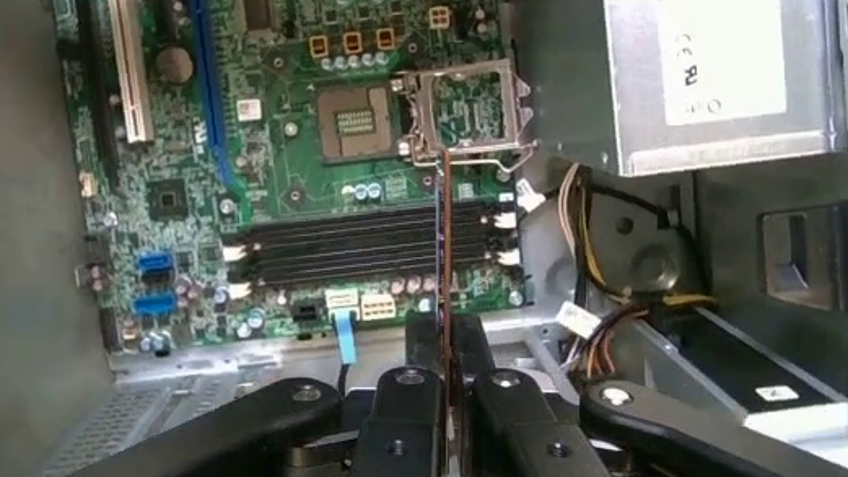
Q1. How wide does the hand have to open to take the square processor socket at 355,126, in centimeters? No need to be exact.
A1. approximately 4 cm

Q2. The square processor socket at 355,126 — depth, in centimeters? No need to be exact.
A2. approximately 36 cm

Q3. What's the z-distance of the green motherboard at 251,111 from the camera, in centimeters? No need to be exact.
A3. approximately 36 cm

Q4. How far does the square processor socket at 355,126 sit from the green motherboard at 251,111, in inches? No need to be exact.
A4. approximately 2 in

